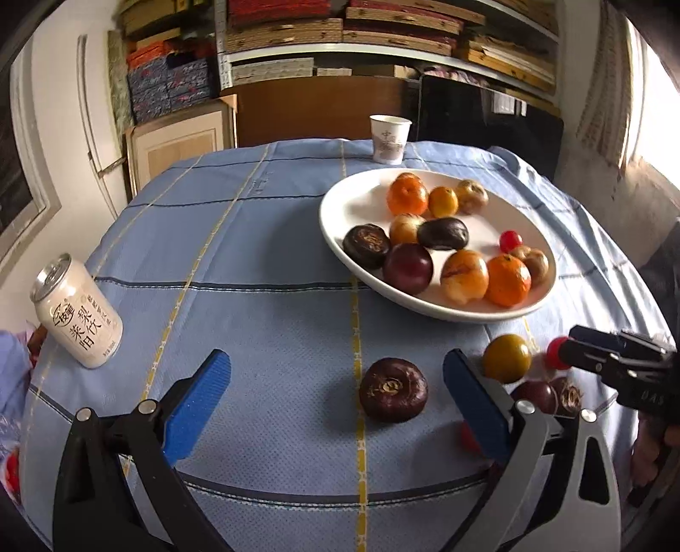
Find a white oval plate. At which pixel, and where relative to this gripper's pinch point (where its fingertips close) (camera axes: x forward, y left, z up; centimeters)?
(340, 212), offset (13.7, -0.5, 10.5)

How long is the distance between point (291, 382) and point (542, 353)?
0.21 metres

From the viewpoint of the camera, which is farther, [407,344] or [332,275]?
[332,275]

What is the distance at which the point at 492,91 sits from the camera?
2.823 ft

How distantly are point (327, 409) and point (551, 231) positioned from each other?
1.337ft

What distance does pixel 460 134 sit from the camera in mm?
1029

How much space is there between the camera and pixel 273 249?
260 millimetres

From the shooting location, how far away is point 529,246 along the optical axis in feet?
0.79

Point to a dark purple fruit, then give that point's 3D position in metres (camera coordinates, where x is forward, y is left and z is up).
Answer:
(393,395), at (0.138, -0.033, -0.067)

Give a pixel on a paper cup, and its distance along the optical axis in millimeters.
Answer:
(389, 138), 398 millimeters

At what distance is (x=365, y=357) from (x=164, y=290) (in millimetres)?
199

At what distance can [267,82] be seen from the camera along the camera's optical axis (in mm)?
928

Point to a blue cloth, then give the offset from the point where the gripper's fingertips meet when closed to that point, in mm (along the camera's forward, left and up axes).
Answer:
(255, 255), offset (123, 81, 60)

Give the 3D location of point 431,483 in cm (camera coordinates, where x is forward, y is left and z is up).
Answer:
(11.2, -5.6, -12.0)

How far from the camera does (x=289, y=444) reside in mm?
133

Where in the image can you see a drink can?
(77, 312)

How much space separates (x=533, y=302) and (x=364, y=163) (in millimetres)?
371

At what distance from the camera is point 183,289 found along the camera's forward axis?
0.22 meters

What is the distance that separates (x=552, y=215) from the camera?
1.047 ft

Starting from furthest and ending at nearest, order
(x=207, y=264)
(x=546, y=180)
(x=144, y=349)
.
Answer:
1. (x=546, y=180)
2. (x=207, y=264)
3. (x=144, y=349)

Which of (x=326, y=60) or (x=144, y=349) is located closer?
(x=144, y=349)

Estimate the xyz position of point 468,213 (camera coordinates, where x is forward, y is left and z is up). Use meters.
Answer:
(0.302, -0.172, 0.087)
